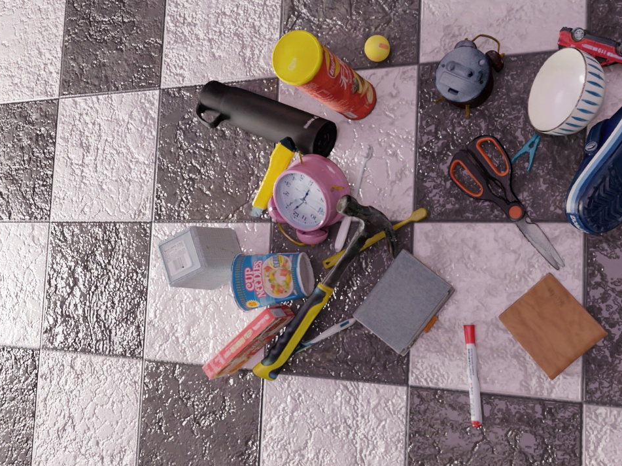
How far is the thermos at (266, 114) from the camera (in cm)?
99.2
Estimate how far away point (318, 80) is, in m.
0.839
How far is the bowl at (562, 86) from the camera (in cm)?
81.8
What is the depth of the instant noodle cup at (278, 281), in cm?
95.6
